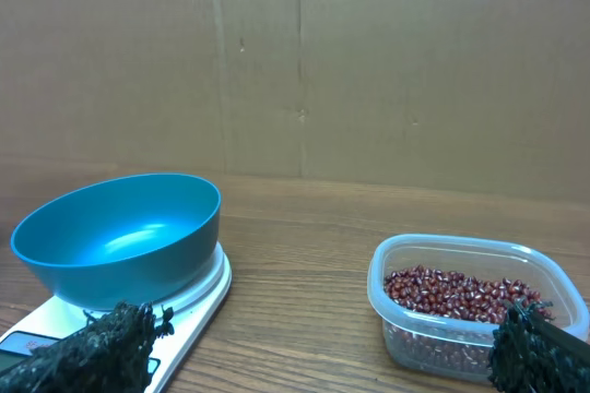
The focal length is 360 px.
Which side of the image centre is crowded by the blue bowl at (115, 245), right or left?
left
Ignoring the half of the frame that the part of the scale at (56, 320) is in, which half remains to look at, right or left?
right
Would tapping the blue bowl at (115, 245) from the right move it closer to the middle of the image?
no
